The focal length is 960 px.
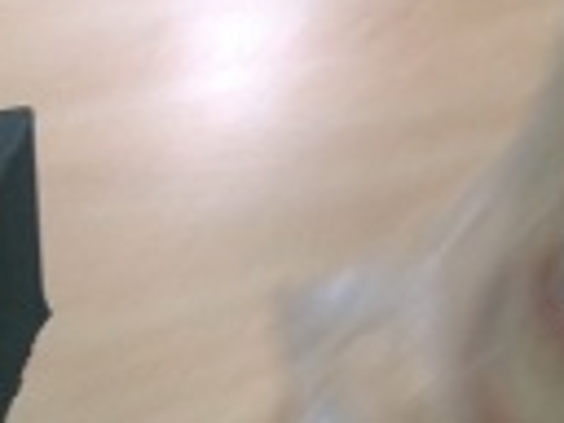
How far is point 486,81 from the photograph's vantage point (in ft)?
1.247

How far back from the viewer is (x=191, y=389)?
9.99 inches

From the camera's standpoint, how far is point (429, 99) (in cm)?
36.6

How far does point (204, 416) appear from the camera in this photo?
0.249 meters

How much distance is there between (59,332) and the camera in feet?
0.851

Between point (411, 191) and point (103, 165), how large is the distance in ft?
0.337

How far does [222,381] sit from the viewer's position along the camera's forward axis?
0.258 metres

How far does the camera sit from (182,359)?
260mm

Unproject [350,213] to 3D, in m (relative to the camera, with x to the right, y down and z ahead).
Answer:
(0.021, 0.000, 0.313)

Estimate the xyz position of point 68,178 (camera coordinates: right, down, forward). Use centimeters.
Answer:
(-6.9, -1.1, 30.2)

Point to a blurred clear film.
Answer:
(425,389)

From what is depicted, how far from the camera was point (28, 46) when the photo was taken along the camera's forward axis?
35.1cm

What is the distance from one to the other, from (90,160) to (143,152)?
18 mm
